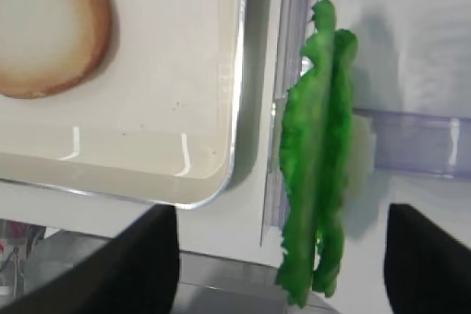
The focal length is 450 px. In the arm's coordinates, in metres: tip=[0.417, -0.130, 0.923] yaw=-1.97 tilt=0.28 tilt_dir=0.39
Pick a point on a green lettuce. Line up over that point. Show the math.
Green lettuce: at (316, 147)
Going straight down, the gripper lands at: (291, 212)
Gap right in the image ≈ 0.006 m
Gap up in the image ≈ 0.019 m
Image right, in the arm's axes = (cos(yaw), sin(yaw)) = (cos(-1.97), sin(-1.97)) = (-0.389, -0.921)
Image up, in the arm's axes = (-sin(yaw), cos(yaw)) = (0.921, -0.389)
Move = gap right * image right + gap up * image up = 0.006 * (-0.389, -0.921) + 0.019 * (0.921, -0.389) = (0.015, -0.013) m
Target = tip + move = (0.417, -0.130) + (0.015, -0.013) = (0.432, -0.143) m
Distance to move = sqrt(0.015^2 + (-0.013)^2) = 0.01985 m
Already lined up (within 0.02 m)? 0.01985 < 0.02, so yes
